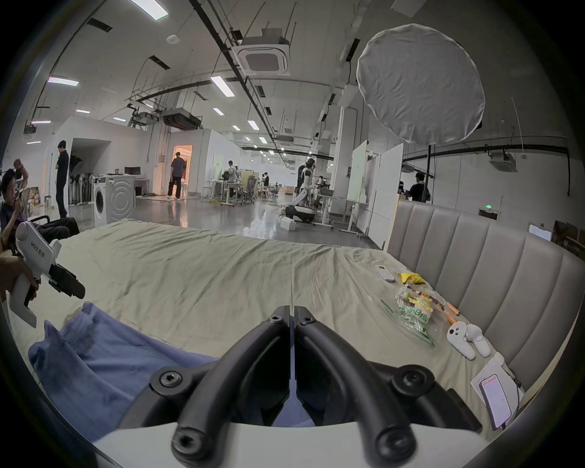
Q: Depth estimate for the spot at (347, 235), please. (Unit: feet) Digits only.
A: 11.7
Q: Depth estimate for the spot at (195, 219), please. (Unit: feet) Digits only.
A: 10.8
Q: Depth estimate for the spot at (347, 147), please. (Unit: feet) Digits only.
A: 17.5
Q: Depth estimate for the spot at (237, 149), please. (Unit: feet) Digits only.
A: 22.5
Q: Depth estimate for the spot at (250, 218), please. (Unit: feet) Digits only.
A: 13.1
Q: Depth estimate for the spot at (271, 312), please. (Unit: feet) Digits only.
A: 1.3
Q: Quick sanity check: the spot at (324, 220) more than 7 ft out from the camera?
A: yes
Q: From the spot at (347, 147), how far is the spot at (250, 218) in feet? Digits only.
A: 13.5
